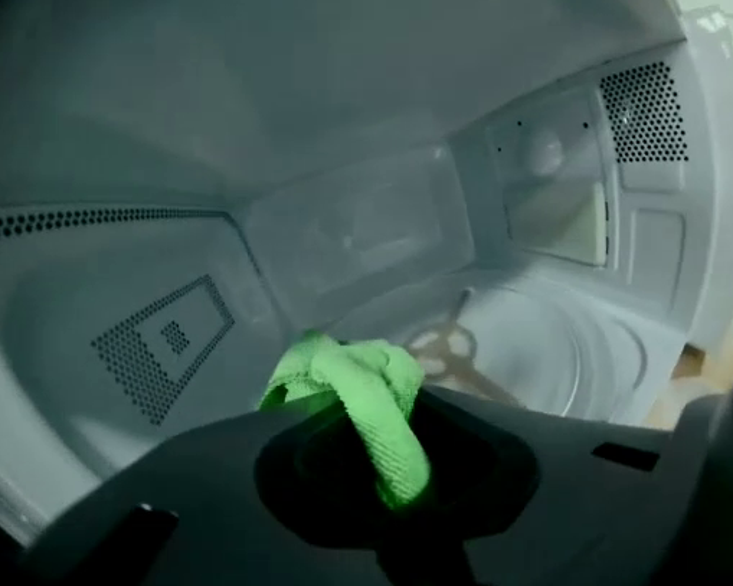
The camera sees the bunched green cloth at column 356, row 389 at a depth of 8.3 cm.
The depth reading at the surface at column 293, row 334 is 26.5 cm.
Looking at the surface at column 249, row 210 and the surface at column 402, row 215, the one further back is the surface at column 402, row 215.
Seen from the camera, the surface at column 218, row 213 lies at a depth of 18.8 cm.
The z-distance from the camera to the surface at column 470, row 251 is 28.5 cm.
